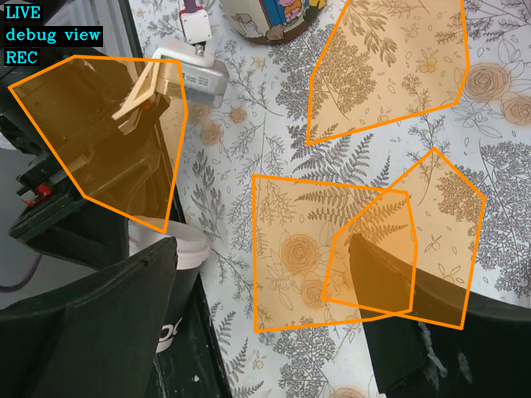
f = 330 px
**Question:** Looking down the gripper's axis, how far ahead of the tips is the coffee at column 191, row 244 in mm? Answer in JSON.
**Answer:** {"answer_mm": 88}

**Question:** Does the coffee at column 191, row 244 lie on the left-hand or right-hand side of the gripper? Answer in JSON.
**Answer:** {"answer": "left"}

